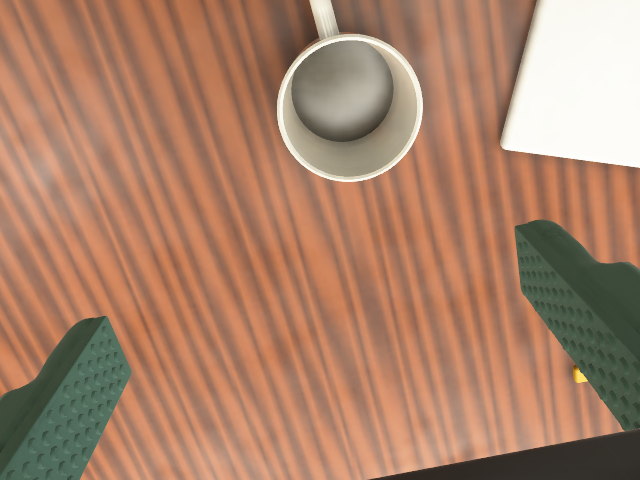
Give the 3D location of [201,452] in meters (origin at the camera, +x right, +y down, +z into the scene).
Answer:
(-0.108, 0.195, 0.508)

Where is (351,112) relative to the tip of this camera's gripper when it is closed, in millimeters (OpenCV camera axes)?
(24, -106, 234)

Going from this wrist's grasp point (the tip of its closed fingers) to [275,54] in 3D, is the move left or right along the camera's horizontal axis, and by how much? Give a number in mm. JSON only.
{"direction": "left", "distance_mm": 28}

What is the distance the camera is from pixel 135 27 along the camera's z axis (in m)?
0.369

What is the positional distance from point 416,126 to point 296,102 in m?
0.108

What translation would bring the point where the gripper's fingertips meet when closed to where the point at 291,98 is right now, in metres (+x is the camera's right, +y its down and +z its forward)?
(-0.018, -0.113, 0.226)

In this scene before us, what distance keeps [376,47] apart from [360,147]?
6.4 cm

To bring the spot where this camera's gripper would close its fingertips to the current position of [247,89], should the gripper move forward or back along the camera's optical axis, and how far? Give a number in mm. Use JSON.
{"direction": "forward", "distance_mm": 233}

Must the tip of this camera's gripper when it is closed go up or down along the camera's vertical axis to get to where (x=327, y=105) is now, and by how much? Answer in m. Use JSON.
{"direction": "up", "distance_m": 0.110}

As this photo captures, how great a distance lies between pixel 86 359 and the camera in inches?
5.38

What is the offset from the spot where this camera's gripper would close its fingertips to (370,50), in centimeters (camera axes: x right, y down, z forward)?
(3.6, -14.4, 21.9)

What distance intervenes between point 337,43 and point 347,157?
7.9 centimetres

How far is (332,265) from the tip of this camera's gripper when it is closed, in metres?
0.286

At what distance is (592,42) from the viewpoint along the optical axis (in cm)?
36.5

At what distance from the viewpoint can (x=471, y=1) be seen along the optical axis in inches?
14.38

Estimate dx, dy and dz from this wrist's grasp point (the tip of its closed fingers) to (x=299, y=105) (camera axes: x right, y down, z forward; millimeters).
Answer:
(-12, -110, 232)

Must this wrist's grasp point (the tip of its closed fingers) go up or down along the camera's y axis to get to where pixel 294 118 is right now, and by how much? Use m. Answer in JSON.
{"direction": "up", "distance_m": 0.097}

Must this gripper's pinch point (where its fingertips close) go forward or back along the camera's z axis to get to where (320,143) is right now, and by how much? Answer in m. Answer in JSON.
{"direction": "forward", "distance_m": 0.224}

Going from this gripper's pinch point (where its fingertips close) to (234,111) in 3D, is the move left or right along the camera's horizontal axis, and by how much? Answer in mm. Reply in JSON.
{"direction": "left", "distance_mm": 58}

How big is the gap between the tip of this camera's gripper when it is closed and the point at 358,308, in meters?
0.305
